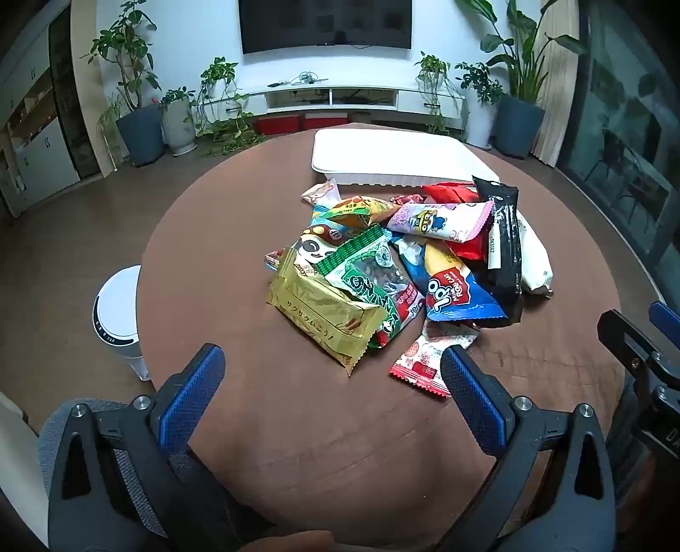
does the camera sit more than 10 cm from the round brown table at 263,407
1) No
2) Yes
2) Yes
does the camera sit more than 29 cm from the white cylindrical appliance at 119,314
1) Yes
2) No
1) Yes
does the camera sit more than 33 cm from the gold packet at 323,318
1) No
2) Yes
1) No
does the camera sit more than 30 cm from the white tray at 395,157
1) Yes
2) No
1) Yes
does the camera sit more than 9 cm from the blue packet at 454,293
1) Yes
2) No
1) Yes
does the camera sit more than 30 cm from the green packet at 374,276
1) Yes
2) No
2) No
